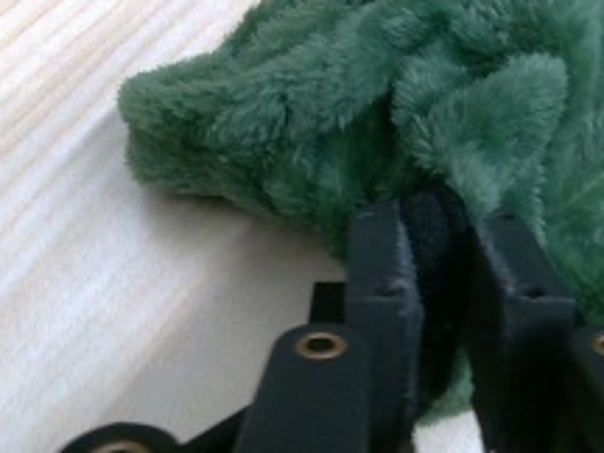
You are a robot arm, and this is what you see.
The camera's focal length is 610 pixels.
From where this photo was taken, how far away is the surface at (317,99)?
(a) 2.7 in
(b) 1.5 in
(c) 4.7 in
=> (c) 4.7 in
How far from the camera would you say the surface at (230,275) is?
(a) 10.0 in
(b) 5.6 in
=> (b) 5.6 in
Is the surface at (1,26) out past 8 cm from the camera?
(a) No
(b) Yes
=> (b) Yes
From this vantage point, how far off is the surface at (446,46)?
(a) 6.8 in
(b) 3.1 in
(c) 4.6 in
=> (c) 4.6 in
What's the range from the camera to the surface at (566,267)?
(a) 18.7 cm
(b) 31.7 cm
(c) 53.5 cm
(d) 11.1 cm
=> (d) 11.1 cm
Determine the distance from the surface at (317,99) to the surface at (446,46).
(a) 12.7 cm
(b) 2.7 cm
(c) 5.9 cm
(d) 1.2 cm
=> (b) 2.7 cm
